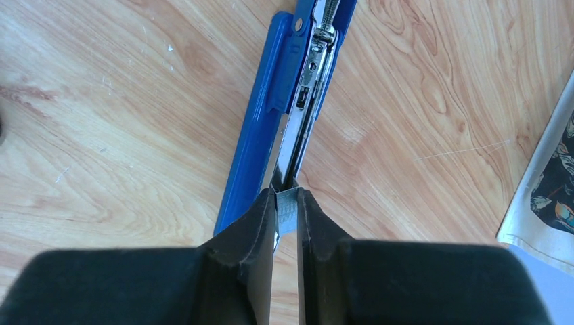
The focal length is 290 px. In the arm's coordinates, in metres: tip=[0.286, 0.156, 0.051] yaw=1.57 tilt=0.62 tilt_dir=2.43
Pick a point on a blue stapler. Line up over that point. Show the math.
Blue stapler: pixel (305, 36)
Where the gripper would land: (255, 175)
Offset right in the image ≈ 0.021 m
Offset up in the image ≈ 0.075 m
Image right, in the arm's axes = (cos(yaw), sin(yaw)) = (cos(1.57), sin(1.57)) = (0.001, 1.000)
Image up, in the arm's axes = (-sin(yaw), cos(yaw)) = (-1.000, 0.001)
Move = offset right × image right + offset up × image up = 0.021 × (0.001, 1.000) + 0.075 × (-1.000, 0.001) = (-0.075, 0.021) m
Goal = tip + move = (0.286, 0.156) + (-0.075, 0.021) = (0.211, 0.177) m
Length of the move = √((-0.075)² + 0.021²) = 0.078 m
Lined up already (within 0.02 m)? 0.078 ≥ 0.02, so no
